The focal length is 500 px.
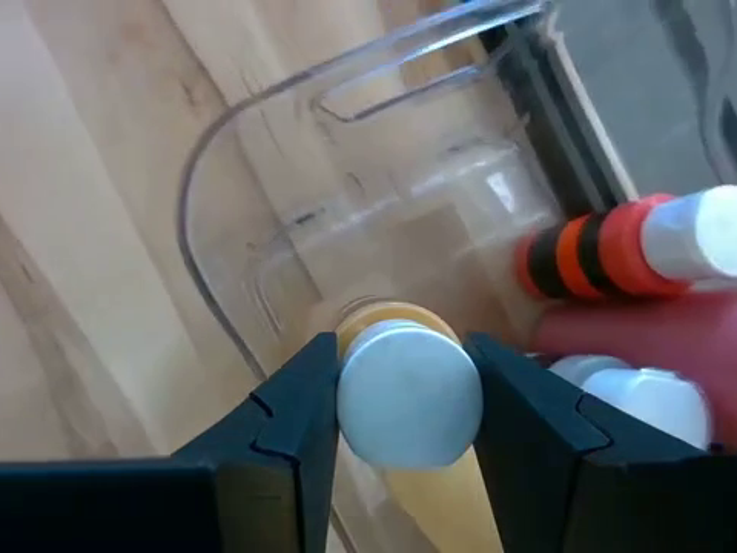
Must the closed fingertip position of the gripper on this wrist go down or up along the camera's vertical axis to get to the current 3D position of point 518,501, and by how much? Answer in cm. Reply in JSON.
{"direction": "down", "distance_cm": 2.0}

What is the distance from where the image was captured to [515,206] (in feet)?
0.783

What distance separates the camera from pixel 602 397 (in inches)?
5.28

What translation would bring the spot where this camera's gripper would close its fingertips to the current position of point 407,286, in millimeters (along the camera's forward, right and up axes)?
(115, 8, 13)

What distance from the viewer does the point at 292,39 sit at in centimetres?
22.4

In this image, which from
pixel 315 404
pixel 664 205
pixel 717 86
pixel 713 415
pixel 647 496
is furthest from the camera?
pixel 717 86

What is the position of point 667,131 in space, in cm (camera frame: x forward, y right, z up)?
(26.1, 15.7, 7.6)

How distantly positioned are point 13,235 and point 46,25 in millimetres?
89

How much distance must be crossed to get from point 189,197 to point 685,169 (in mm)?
251

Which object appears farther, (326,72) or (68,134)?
(326,72)

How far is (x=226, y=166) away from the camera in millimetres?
213

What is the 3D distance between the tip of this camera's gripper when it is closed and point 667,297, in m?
0.105

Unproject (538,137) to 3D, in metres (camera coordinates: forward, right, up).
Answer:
(0.240, 0.082, 0.067)

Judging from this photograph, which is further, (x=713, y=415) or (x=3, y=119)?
(x=3, y=119)

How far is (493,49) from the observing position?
24.1 cm

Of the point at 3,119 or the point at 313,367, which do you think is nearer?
the point at 313,367

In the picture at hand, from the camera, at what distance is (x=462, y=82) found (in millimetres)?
239

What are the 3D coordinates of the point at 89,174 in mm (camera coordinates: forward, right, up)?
(202, -115, 42)

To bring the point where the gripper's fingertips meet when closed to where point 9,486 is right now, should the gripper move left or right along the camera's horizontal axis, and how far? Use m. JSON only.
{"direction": "left", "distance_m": 0.034}

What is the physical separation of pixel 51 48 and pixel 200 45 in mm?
60

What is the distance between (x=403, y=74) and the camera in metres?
0.233

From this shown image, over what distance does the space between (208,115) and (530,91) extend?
14.9 cm

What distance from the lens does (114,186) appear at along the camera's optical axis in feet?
0.667

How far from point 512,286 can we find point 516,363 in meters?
0.151

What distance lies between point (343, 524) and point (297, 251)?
11.8cm

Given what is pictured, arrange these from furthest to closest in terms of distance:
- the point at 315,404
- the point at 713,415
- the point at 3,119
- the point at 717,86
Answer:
the point at 717,86 > the point at 3,119 > the point at 713,415 > the point at 315,404

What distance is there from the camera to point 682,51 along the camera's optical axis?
27.0 centimetres
